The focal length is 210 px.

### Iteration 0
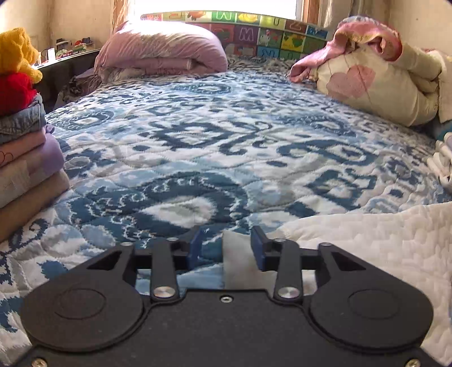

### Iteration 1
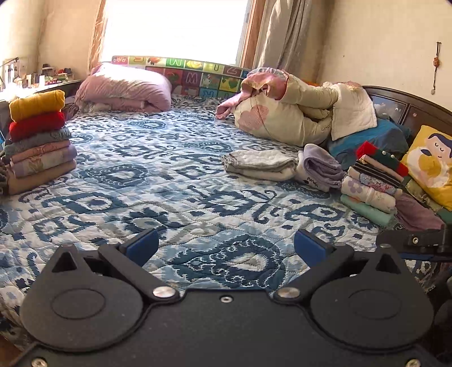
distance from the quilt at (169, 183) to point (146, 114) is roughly 846 millimetres
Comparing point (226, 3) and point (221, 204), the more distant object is point (226, 3).
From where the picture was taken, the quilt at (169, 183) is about 544 millimetres away.
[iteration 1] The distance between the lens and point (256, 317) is 50 millimetres.
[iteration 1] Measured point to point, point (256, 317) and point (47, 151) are 629 millimetres apart.
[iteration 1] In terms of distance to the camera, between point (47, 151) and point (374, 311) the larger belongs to point (47, 151).
